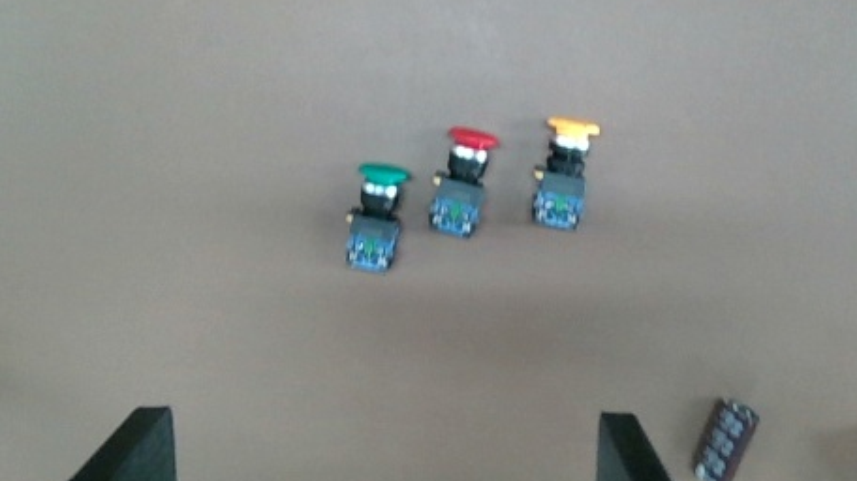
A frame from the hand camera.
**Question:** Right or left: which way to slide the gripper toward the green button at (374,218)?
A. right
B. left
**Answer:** B

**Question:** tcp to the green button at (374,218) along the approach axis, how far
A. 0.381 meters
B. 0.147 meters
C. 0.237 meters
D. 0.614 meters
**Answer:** A

